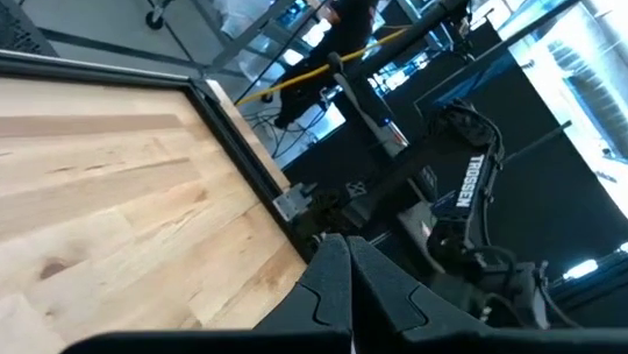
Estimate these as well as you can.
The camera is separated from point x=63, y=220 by 0.38 meters.
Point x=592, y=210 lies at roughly 2.21 meters from the camera.
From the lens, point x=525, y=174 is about 2.29 meters away.
